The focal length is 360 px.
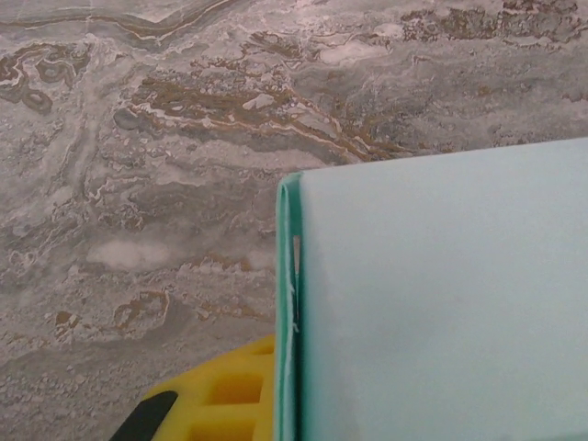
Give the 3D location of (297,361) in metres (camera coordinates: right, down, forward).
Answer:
(0.000, 0.029, 0.073)

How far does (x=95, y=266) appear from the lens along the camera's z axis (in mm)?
149

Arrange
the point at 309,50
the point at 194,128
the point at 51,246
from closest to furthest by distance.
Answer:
the point at 51,246
the point at 194,128
the point at 309,50

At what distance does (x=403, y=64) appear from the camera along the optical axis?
0.201 metres

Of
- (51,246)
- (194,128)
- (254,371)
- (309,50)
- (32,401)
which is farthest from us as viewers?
(309,50)

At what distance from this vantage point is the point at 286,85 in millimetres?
191

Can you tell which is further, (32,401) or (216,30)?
(216,30)

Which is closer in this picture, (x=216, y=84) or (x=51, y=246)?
(x=51, y=246)

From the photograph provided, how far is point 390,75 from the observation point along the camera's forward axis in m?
0.198

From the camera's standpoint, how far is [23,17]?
0.667 ft

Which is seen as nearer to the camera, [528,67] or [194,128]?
[194,128]

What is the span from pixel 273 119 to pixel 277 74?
3.1cm

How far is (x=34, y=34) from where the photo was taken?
0.199 m

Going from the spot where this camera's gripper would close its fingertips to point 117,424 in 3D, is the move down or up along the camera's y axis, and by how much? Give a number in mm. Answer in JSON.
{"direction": "down", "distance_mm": 37}

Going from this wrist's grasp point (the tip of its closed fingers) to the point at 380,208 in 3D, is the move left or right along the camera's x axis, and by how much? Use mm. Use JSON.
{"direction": "right", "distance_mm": 20}

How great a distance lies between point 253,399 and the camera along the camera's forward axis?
70 millimetres

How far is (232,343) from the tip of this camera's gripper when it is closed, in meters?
0.055

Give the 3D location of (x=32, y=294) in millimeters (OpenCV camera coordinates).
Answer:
(-107, 29, 143)

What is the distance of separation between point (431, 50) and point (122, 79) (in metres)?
0.172

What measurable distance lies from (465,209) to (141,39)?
0.647 feet

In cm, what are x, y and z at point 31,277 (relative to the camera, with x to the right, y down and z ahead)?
(-10.9, 2.3, 14.6)

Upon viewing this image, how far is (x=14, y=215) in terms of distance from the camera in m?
0.156

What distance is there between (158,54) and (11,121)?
80 millimetres

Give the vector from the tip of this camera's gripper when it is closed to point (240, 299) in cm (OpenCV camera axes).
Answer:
(-2.5, -0.3, 5.3)

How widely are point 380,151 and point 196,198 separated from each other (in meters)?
0.091

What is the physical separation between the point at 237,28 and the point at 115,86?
0.076 m

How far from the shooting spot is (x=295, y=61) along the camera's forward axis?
19.9 cm
